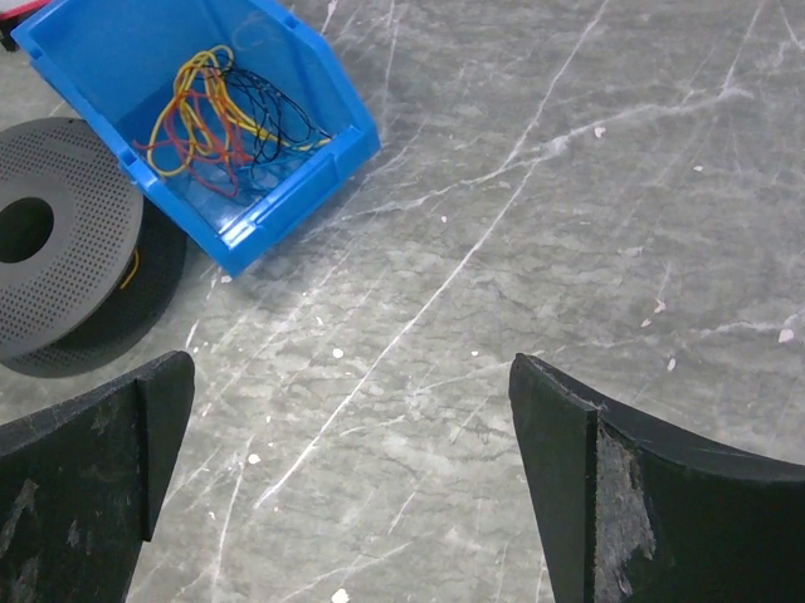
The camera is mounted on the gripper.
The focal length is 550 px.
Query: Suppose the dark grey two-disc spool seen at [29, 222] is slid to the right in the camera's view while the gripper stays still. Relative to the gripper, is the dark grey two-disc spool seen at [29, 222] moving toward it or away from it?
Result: toward it
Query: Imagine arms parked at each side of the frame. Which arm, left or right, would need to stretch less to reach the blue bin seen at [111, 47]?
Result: left
